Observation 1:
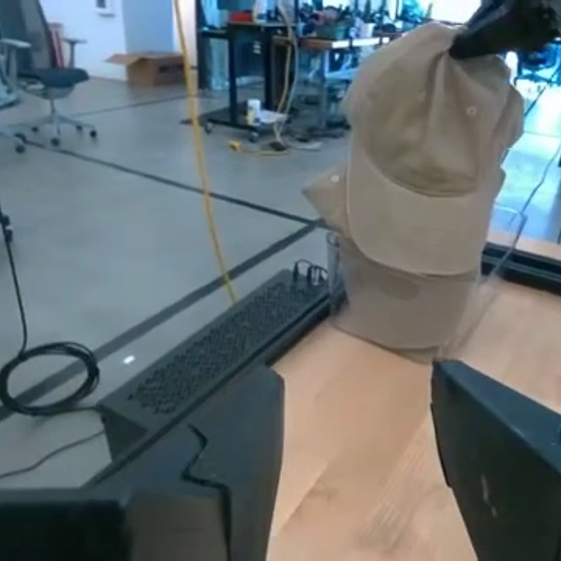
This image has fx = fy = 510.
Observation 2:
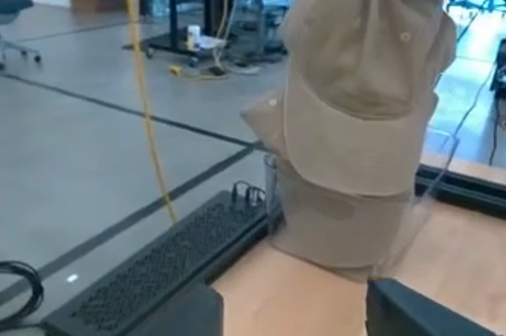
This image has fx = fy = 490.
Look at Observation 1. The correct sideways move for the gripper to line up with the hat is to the right.
